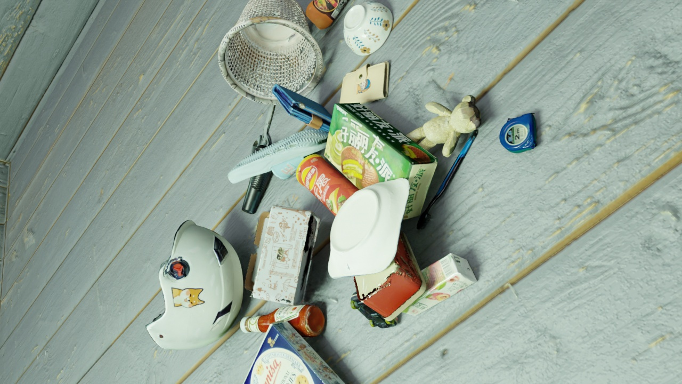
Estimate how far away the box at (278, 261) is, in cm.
98.4
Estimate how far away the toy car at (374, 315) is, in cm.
79.7
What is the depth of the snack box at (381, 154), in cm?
87.2
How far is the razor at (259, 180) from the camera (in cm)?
114.2
